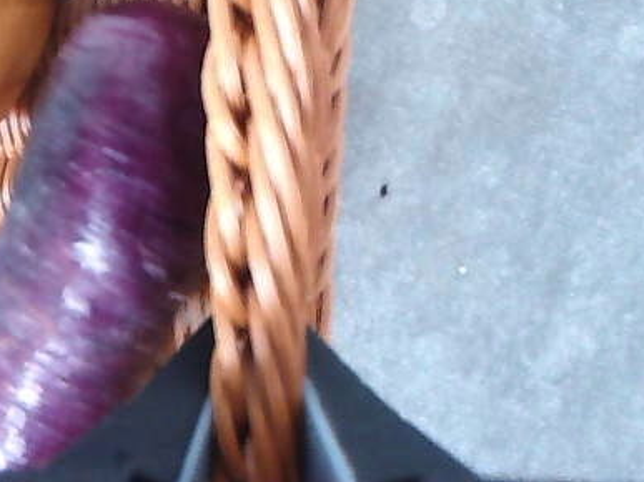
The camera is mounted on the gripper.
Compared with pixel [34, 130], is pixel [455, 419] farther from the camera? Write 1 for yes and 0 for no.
1

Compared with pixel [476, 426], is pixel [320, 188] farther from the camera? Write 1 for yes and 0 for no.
0

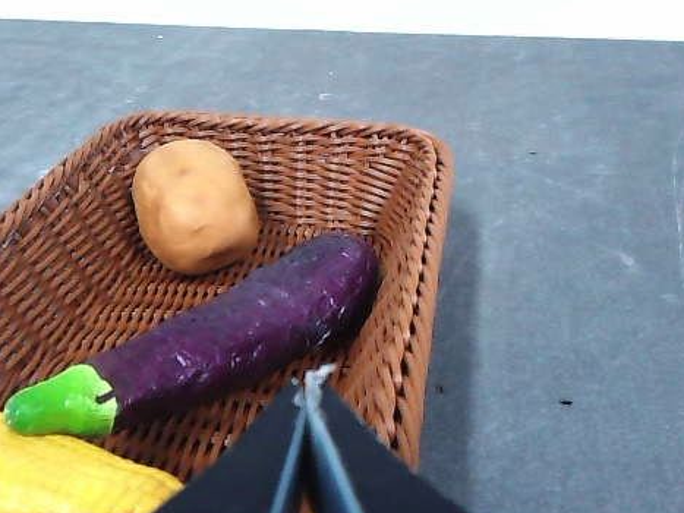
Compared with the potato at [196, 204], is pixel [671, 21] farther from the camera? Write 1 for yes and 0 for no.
1

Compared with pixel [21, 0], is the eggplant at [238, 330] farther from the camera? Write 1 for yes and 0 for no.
0

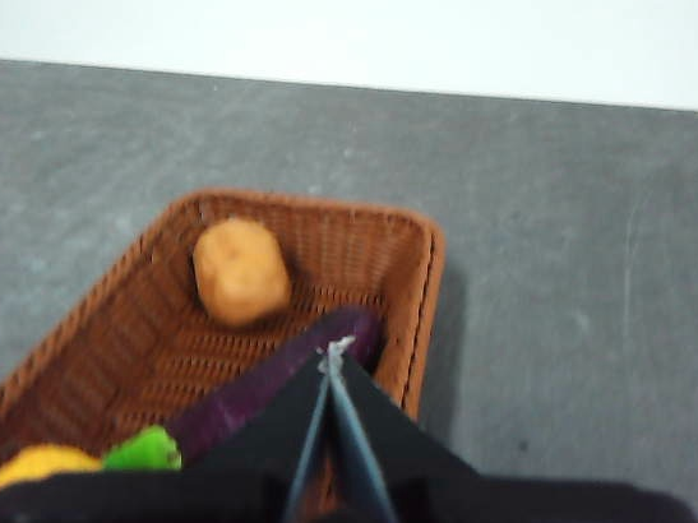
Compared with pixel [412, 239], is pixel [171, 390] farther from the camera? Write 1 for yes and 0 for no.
0

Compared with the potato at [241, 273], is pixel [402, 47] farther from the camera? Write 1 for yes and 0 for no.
1

